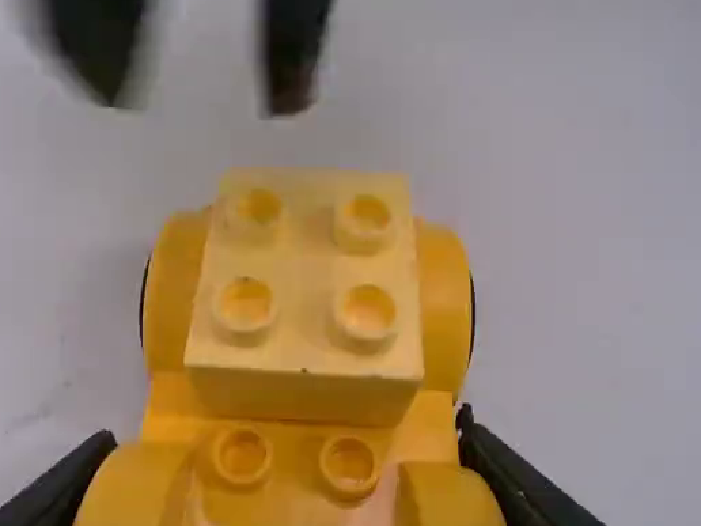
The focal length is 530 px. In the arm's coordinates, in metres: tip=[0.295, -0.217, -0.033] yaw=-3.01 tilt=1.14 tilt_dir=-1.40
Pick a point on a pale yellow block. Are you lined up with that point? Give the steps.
Pale yellow block: at (306, 261)
Where the gripper would land if lowered vertically: (287, 457)
Error right in the image: about 0.005 m
Error up in the image: about 0.017 m
Image right, in the arm's axes = (cos(yaw), sin(yaw)) = (cos(-3.01), sin(-3.01)) = (-0.991, -0.131)
Image up, in the arm's axes = (-sin(yaw), cos(yaw)) = (0.131, -0.991)
Move = error right * image right + error up * image up = 0.005 * (-0.991, -0.131) + 0.017 * (0.131, -0.991) = (-0.003, -0.018) m
Target = tip + move = (0.295, -0.217) + (-0.003, -0.018) = (0.292, -0.235) m
Distance to move = sqrt((-0.003)^2 + (-0.018)^2) = 0.018 m
Lined up (within 0.02 m)? 0.018 < 0.02, so yes
